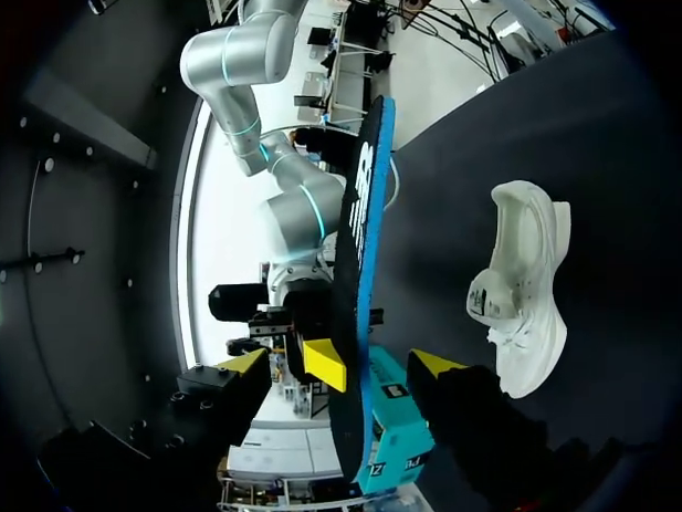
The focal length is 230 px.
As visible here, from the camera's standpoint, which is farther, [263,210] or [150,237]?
[150,237]

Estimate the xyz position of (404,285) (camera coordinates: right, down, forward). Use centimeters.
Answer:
(18.3, 8.6, 65.7)

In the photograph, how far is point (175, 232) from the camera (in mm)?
2430

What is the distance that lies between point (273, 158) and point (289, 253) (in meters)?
0.308

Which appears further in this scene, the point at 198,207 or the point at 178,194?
the point at 198,207

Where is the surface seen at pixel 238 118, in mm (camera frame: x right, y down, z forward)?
(-216, -292, 398)

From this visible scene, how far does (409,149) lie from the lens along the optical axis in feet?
2.131

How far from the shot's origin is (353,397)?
111 millimetres

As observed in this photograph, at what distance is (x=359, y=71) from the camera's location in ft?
10.411

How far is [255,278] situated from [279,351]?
1.066 meters

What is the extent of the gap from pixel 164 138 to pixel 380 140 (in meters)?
3.611

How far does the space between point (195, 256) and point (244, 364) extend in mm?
3468

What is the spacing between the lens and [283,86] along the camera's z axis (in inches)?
113.77

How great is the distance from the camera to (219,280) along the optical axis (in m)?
2.983

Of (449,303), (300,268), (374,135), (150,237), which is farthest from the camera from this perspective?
(150,237)

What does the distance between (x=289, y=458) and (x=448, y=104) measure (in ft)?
13.568

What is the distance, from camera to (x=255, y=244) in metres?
3.044

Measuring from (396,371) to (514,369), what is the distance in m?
0.418

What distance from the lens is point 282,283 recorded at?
0.301m

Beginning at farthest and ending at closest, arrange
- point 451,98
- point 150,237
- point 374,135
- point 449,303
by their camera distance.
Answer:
point 150,237, point 451,98, point 449,303, point 374,135

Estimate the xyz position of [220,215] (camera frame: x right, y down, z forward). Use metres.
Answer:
(-1.671, -0.580, 2.911)

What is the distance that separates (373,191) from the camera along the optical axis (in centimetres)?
8.0

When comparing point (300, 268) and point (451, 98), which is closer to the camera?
point (300, 268)
